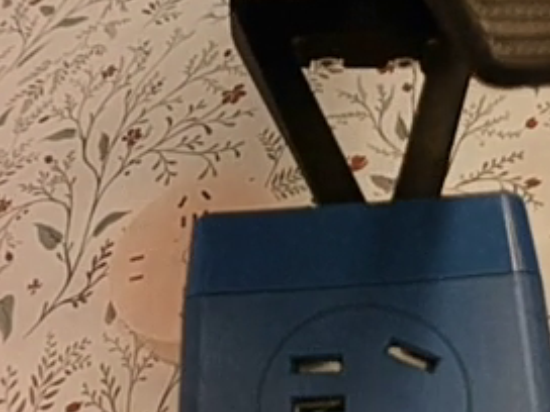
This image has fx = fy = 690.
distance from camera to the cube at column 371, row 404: 9.6 centimeters
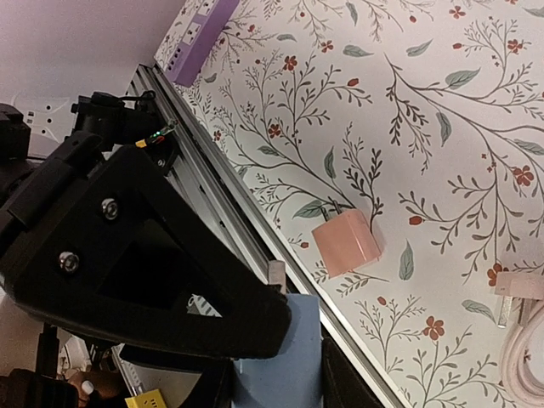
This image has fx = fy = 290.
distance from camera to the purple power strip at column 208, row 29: 35.7 centimeters
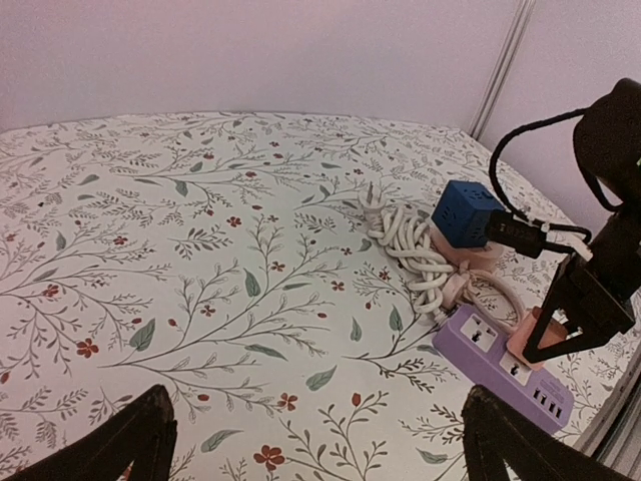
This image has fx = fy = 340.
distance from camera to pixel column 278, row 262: 34.4 centimeters
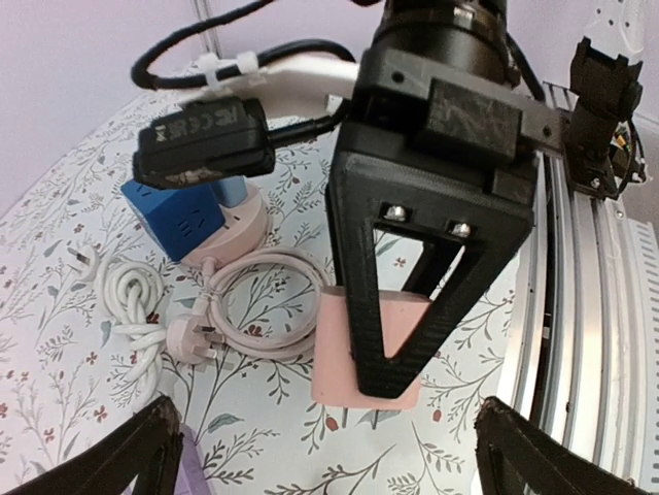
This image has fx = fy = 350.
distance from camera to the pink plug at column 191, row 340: 23.1 centimeters
